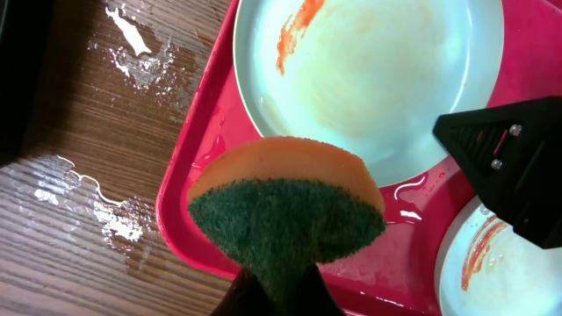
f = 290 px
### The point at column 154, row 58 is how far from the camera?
19.3 centimeters.

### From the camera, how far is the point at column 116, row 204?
21.1 centimeters.

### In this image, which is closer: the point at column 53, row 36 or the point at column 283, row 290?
The point at column 283, row 290.

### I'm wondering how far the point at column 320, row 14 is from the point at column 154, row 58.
11.8 centimeters.

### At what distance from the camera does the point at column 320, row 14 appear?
19.5 centimeters.

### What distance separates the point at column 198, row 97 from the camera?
18.8 centimeters.

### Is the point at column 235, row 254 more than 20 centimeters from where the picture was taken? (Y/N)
N.

